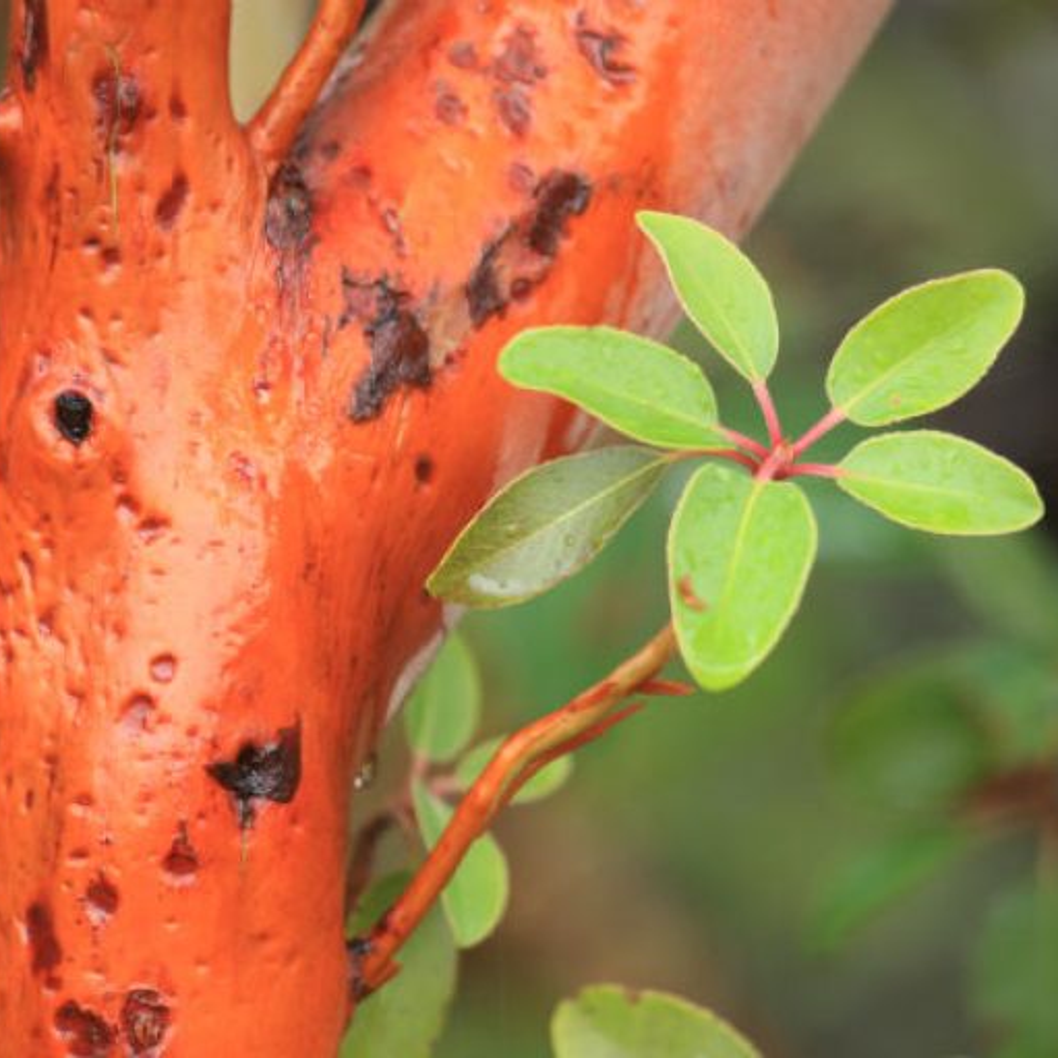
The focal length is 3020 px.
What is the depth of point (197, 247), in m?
0.619
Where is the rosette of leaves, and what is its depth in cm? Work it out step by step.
Pixel: (740, 471)
Endpoints: (433, 574), (1009, 338)
Span in pixels = √((1009 − 433)² + (574 − 338)²) = 622 px
Physical span ≈ 12.5 cm
Depth = focal length × physical span ÷ span in pixels = 3020 × 12.5 ÷ 622 = 60.7 cm
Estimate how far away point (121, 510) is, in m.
0.610
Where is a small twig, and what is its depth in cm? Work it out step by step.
Pixel: (504, 789)
Endpoints: (359, 992), (665, 628)
Span in pixels = √((665 − 359)² + (992 − 628)²) = 476 px
Physical span ≈ 10.0 cm
Depth = focal length × physical span ÷ span in pixels = 3020 × 10.0 ÷ 476 = 63.4 cm
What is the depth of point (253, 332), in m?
0.623
